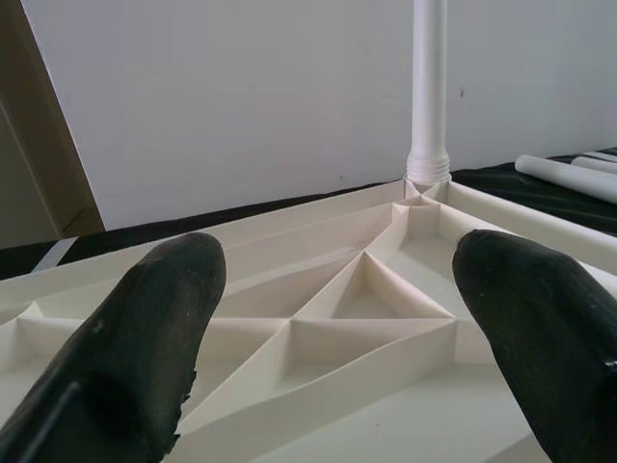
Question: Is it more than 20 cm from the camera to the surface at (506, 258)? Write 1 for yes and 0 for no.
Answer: 0

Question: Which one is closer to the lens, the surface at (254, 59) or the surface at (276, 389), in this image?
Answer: the surface at (276, 389)

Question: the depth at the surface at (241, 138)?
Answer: 51.0 cm

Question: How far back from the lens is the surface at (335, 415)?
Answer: 19.6 cm

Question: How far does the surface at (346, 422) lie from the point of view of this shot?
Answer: 19.5 cm

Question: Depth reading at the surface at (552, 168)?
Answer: 50.9 cm

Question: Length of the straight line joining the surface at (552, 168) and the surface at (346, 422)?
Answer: 47.5 cm

